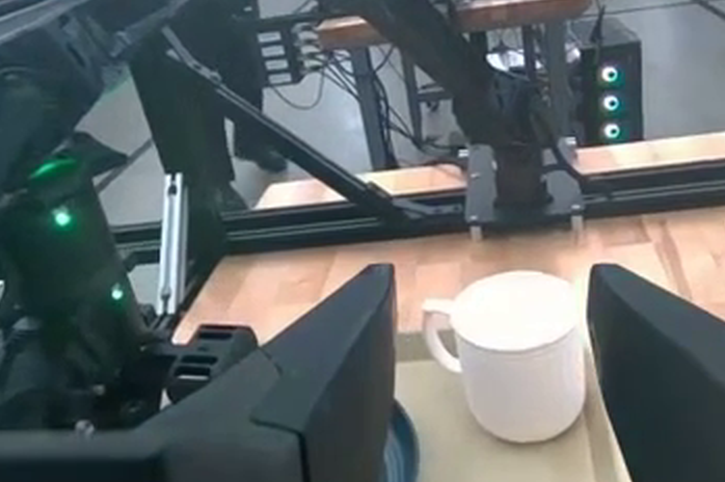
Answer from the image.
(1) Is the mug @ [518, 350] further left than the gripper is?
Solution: no
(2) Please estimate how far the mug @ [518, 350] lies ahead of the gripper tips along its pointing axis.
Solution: Something like 26 cm.
